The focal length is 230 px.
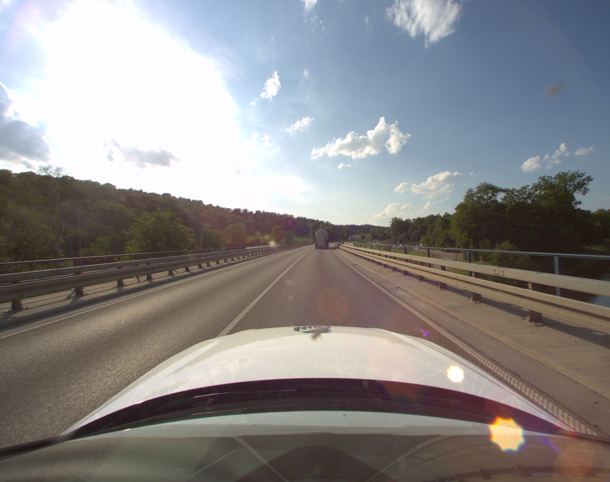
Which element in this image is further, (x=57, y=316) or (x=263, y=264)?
(x=263, y=264)

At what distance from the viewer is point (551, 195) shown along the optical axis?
60.4 m

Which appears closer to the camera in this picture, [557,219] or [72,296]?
[72,296]

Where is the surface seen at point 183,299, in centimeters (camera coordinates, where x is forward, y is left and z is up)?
(610, 336, -159)

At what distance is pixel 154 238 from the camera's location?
112 ft

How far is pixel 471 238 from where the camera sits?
59.1m

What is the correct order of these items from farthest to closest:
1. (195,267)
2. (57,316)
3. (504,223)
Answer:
(504,223) → (195,267) → (57,316)

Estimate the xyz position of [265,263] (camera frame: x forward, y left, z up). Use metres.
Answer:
(16.59, 3.19, -1.69)

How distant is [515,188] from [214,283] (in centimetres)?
9020

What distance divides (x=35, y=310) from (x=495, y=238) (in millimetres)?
72147

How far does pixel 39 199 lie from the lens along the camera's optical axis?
1226 inches

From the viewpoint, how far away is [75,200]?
114ft

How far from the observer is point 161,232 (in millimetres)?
36503

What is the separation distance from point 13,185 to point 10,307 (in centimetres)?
3794

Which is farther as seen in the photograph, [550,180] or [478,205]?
[550,180]

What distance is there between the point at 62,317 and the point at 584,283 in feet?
29.5

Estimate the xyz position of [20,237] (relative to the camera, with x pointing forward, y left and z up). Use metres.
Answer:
(27.90, 35.34, 0.32)

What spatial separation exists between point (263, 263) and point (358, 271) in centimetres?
729

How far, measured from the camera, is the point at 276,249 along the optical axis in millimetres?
35259

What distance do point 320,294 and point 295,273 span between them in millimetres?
4739

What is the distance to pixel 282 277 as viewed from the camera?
32.5 ft

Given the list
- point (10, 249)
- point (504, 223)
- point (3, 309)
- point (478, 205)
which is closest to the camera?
point (3, 309)

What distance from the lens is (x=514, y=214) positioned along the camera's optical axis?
5699 centimetres
